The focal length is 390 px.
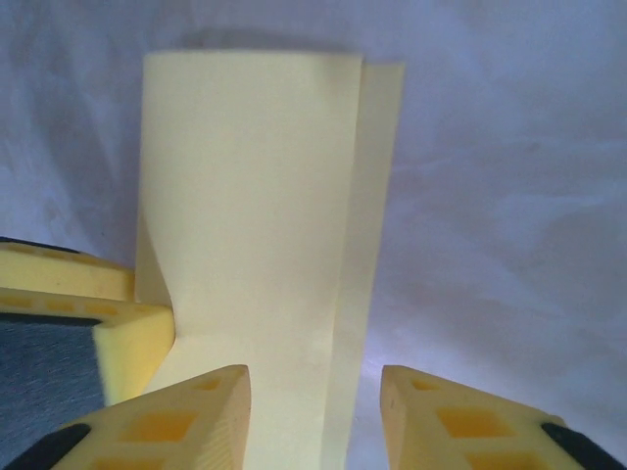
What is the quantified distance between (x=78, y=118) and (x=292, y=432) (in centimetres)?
18.3

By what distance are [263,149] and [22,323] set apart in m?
0.09

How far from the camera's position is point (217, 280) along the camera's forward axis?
0.14m

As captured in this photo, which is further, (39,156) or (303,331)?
(39,156)

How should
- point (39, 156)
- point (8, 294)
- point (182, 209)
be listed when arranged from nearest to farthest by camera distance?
point (8, 294)
point (182, 209)
point (39, 156)

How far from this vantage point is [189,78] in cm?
14.5

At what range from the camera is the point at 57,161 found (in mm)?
212

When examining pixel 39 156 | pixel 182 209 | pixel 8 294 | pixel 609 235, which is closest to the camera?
pixel 609 235

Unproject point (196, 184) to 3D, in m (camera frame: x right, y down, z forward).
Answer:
(-0.044, -0.021, 0.145)

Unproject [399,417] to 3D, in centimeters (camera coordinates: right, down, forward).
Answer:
(1.7, 3.6, 7.7)

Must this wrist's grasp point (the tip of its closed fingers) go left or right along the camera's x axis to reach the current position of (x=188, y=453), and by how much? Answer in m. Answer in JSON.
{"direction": "left", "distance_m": 0.019}

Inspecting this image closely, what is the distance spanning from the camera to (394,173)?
0.11 meters

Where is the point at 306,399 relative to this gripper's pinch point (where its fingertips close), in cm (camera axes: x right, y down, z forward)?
(-0.3, 2.2, 4.4)

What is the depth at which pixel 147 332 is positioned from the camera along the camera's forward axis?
0.427 ft

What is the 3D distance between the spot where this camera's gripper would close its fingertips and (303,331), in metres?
0.04

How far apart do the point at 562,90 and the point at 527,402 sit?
0.255 ft

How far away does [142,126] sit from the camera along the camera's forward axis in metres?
0.17

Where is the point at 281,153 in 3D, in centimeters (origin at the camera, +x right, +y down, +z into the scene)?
(-1.1, -2.9, 13.0)

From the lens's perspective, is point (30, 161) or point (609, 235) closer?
point (609, 235)

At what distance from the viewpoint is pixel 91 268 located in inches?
6.55

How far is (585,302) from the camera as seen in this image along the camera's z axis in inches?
3.55

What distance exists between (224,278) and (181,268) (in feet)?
0.07

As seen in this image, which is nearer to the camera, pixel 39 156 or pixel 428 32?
pixel 428 32

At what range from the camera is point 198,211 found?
0.15 meters

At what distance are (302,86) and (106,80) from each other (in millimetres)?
113

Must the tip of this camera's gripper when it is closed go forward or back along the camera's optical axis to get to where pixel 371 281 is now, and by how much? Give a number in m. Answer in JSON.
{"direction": "forward", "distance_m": 0.026}
